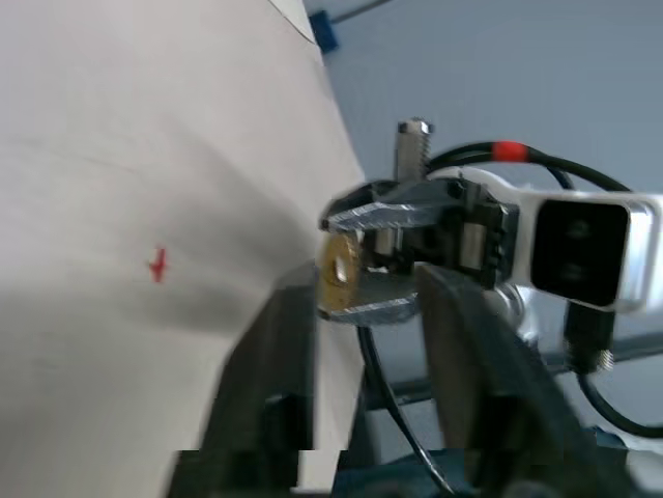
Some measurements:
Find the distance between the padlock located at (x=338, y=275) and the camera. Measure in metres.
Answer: Looks like 0.119 m.
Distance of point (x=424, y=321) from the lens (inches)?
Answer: About 3.7 in from the camera.
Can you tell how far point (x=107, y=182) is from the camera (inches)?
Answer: It's 5.4 in away.
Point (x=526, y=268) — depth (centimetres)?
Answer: About 17.7 cm from the camera.
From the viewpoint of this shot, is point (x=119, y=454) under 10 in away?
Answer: Yes
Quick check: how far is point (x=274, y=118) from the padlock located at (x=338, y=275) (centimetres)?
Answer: Close to 24.4 cm.
